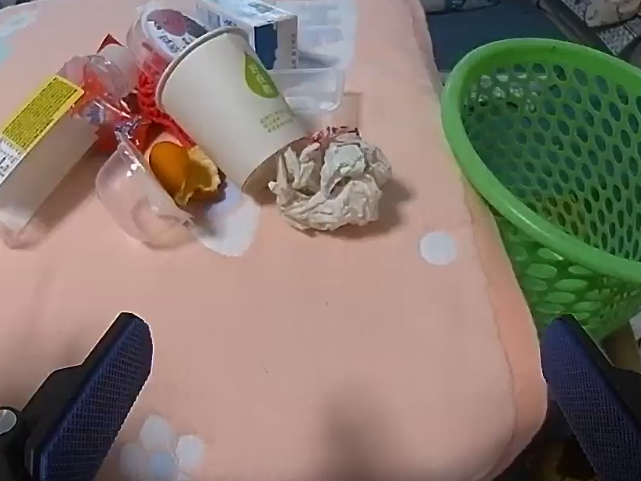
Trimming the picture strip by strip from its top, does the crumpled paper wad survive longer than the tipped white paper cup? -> Yes
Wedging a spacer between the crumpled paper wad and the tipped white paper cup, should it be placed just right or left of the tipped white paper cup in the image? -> Right
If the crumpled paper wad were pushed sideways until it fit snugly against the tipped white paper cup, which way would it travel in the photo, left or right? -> Left
